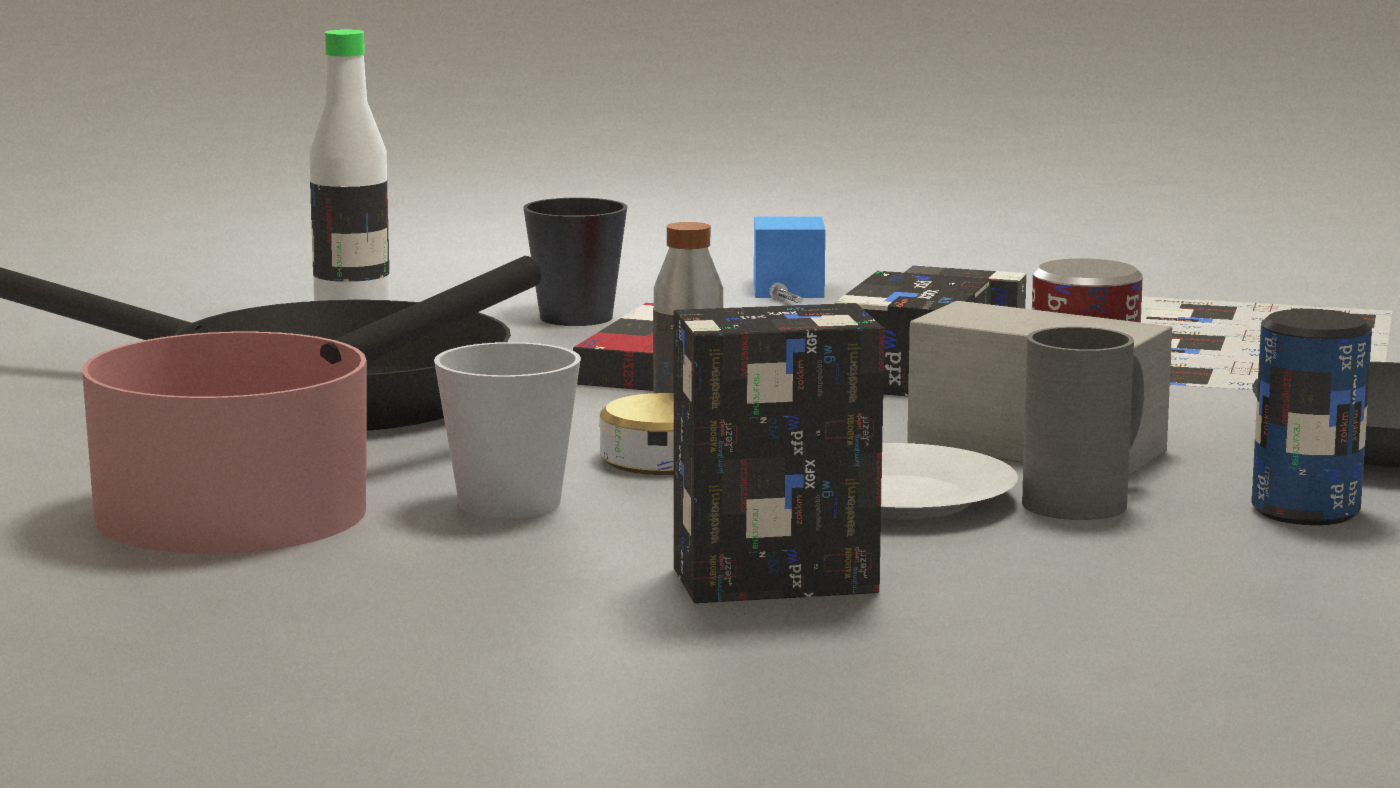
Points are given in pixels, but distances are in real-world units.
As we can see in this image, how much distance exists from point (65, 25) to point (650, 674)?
2.902 meters

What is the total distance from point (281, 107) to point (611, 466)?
5.336 ft

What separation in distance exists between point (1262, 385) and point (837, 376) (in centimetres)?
31.4

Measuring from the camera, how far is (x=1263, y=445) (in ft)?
5.673

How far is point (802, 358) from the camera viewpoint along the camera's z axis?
1.552m

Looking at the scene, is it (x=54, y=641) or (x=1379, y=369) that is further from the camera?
(x=1379, y=369)

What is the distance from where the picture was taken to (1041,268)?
1.925 m

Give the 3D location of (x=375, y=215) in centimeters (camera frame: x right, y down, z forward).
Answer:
(-25.3, -13.9, 221.1)

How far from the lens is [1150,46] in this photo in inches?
154.97

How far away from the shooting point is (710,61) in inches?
148.54

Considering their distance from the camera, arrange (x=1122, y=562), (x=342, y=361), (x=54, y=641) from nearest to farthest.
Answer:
(x=54, y=641), (x=1122, y=562), (x=342, y=361)

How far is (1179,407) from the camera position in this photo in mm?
2000

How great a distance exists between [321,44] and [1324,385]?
8.064ft

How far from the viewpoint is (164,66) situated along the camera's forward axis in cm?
371.2

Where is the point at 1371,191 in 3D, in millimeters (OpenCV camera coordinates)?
(672, -203, 2837)

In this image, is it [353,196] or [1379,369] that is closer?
[1379,369]

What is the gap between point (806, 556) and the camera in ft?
5.187
